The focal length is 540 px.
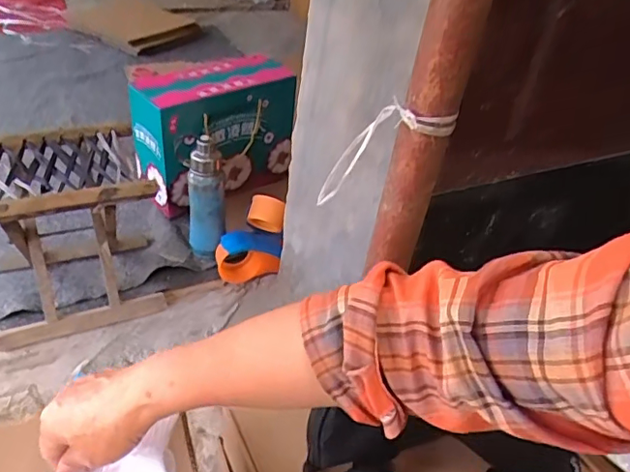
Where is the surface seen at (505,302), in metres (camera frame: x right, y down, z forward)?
(0.100, 0.035, 0.292)

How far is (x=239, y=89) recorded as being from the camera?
114.2 centimetres

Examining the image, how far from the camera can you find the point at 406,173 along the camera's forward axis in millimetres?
522

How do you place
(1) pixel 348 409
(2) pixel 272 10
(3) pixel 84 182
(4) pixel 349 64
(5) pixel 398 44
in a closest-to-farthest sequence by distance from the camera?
1. (1) pixel 348 409
2. (5) pixel 398 44
3. (4) pixel 349 64
4. (3) pixel 84 182
5. (2) pixel 272 10

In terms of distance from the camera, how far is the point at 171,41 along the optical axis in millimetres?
2002

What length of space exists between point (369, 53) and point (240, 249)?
46.1cm

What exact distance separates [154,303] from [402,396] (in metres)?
0.727

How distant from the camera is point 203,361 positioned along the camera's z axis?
1.229 feet

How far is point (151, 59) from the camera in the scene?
201.7cm

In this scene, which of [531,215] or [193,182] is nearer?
[531,215]

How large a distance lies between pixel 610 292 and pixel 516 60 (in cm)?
48.9

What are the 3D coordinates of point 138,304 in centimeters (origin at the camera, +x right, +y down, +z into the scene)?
(-32.0, 12.4, 96.7)

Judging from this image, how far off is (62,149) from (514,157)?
0.690 metres

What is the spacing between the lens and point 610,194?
828 mm

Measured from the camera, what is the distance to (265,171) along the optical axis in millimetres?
1329

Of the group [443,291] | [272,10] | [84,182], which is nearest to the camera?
[443,291]

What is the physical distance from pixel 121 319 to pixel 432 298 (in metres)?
0.754

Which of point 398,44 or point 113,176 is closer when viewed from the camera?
point 398,44

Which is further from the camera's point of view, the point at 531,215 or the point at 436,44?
the point at 531,215

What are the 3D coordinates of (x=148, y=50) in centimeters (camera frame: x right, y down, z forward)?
(-63.5, -70.6, 203.1)

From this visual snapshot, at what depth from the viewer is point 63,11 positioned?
2451 mm

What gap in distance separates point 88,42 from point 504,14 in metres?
1.838

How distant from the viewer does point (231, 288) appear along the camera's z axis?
104.3 centimetres
